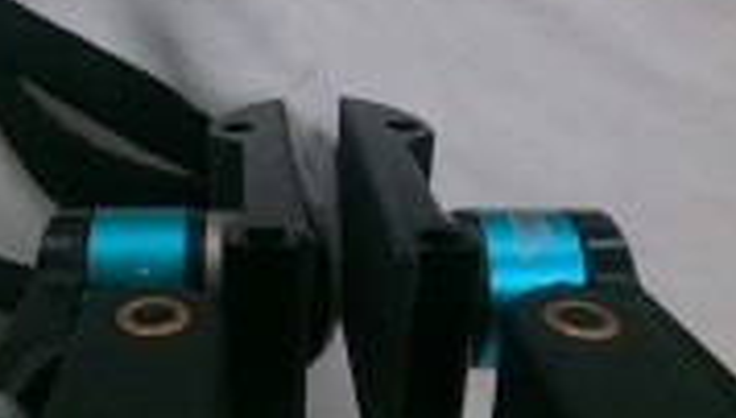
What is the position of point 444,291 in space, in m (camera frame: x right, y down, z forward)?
(0.007, 0.007, 0.084)

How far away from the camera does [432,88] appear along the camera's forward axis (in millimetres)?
160

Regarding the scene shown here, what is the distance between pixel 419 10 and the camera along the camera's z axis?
16.9 cm

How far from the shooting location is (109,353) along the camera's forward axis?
0.219 ft

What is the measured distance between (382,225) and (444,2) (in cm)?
9.3

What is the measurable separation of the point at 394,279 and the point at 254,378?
1.6cm

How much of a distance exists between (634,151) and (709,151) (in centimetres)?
1.6

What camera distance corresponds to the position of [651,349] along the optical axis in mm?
73

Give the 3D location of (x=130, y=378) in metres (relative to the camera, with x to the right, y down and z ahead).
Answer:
(-0.017, 0.012, 0.064)

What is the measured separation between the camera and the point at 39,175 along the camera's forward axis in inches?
4.74

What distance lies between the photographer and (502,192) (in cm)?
15.3

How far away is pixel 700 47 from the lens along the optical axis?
190mm

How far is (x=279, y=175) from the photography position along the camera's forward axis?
94mm

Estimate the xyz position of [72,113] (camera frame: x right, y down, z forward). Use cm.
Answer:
(-4.5, -1.5, 13.2)

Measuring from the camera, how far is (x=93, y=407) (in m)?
0.061

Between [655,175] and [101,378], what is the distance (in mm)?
126

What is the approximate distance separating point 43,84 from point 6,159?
0.014m
